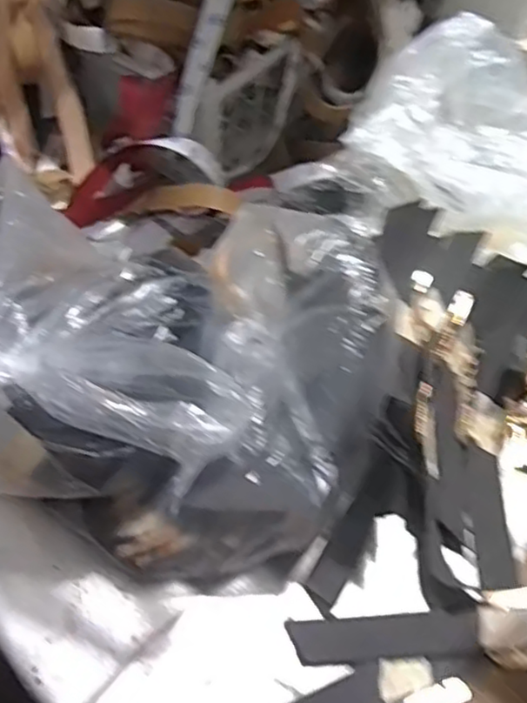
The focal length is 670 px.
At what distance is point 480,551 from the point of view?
0.495 m

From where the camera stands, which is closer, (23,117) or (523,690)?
(523,690)

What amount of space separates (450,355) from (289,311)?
0.163 meters

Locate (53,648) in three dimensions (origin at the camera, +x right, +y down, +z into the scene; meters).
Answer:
(-0.138, 0.195, 0.424)

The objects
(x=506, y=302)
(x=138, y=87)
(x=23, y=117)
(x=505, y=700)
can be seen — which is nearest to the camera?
(x=505, y=700)

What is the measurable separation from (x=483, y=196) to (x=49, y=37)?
0.473m

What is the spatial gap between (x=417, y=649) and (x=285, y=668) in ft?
0.290

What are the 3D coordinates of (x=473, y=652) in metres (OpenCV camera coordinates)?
(0.136, 0.196, 0.439)

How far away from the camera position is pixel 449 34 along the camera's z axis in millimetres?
680

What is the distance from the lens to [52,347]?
42.7cm

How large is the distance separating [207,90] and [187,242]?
0.487 ft

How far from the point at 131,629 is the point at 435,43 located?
0.599 meters

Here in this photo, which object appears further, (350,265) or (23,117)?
(23,117)

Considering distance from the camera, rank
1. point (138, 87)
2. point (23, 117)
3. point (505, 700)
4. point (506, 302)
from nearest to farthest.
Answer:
1. point (505, 700)
2. point (506, 302)
3. point (138, 87)
4. point (23, 117)

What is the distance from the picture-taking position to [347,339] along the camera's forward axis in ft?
1.450

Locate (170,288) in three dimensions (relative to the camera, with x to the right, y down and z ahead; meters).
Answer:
(-0.064, -0.043, 0.458)

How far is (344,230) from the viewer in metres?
0.499

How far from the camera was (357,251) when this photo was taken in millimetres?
476

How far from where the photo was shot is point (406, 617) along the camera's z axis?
456 millimetres

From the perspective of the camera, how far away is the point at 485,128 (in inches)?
29.01

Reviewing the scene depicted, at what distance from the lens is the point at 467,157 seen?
69.8 cm

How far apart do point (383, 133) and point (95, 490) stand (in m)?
0.426

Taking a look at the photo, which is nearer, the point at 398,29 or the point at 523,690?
the point at 523,690
